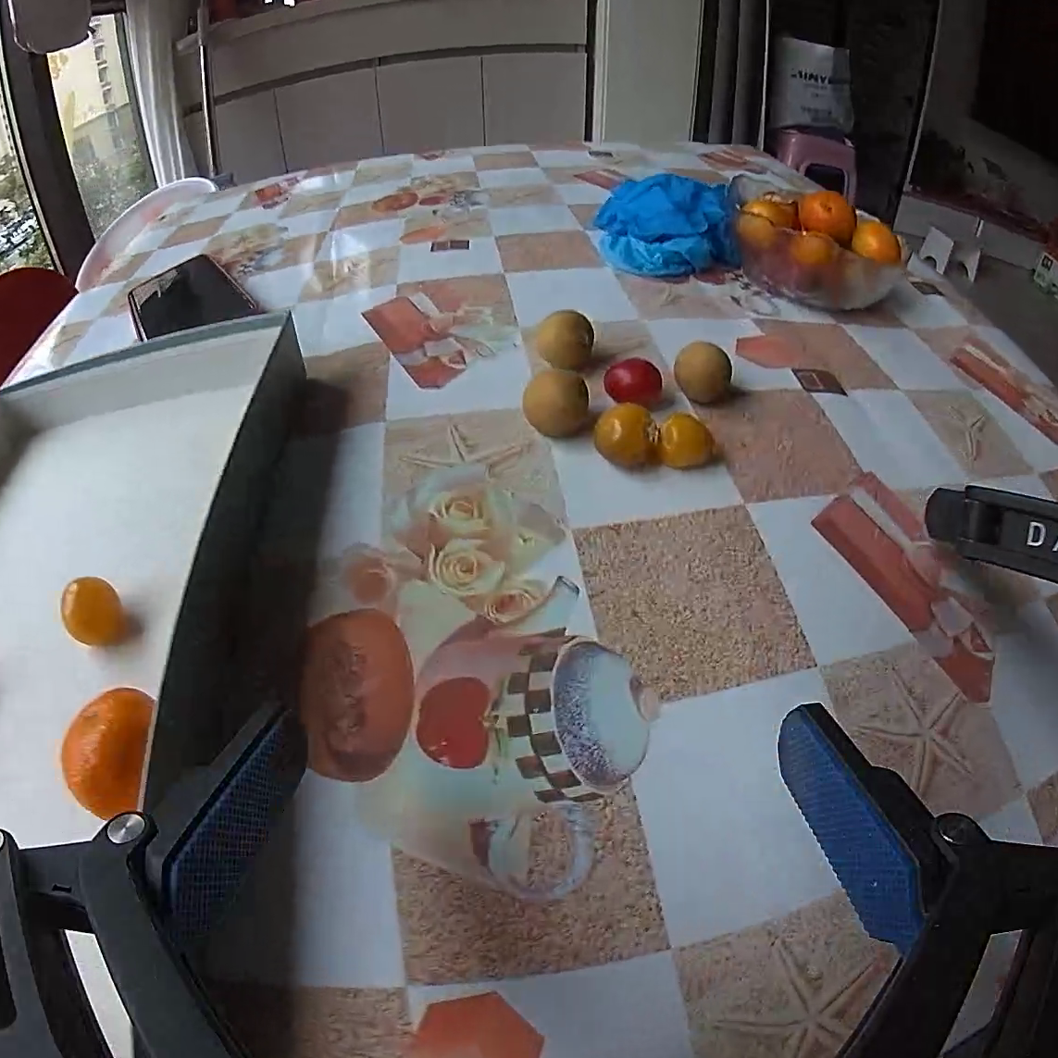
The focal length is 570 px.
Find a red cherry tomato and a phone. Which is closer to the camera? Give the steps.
Red cherry tomato: pixel (630, 379), depth ≈ 21.8 cm
Phone: pixel (189, 295), depth ≈ 30.3 cm
Depths: 21.8 < 30.3
Answer: red cherry tomato
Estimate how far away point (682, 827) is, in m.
0.129
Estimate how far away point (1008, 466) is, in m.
0.217
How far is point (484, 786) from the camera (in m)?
0.137
